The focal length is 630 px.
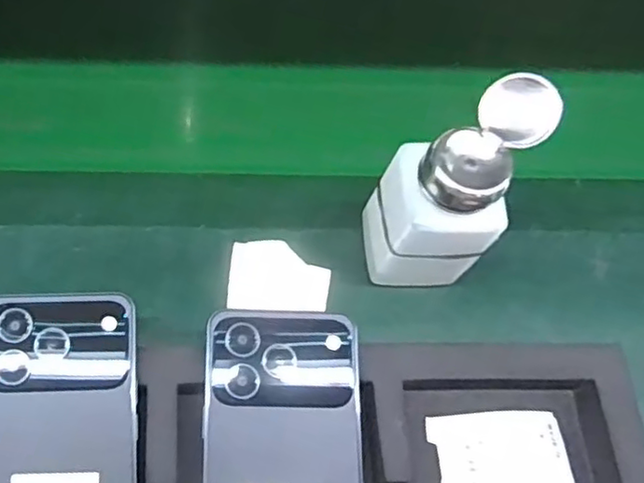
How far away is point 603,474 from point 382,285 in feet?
0.485

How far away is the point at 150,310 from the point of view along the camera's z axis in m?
0.354

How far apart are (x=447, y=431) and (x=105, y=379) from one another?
180 millimetres

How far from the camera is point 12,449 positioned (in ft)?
0.889

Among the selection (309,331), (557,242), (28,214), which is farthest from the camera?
(557,242)

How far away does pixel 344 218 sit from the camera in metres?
0.404

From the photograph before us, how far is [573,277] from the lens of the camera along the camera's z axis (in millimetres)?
415

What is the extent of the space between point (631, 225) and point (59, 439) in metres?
0.370

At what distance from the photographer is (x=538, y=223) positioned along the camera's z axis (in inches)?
17.37

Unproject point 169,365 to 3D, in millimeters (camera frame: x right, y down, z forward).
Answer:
(-78, 63, 313)

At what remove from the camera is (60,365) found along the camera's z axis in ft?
0.939

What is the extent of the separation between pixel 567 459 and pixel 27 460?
0.899ft

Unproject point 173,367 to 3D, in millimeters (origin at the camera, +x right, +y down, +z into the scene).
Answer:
(-76, 65, 313)

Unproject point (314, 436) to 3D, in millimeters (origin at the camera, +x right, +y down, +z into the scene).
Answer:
(-5, 94, 302)

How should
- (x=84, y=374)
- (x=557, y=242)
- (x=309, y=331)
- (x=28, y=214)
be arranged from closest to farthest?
(x=84, y=374), (x=309, y=331), (x=28, y=214), (x=557, y=242)

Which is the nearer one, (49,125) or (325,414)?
(325,414)

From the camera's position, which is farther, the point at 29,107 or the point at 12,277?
the point at 29,107

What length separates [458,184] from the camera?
31.6cm

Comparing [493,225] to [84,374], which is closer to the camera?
[84,374]

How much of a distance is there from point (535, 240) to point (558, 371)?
0.339 ft

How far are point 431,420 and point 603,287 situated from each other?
0.145 m

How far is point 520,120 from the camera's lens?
32.0 centimetres

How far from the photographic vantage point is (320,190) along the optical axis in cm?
40.9
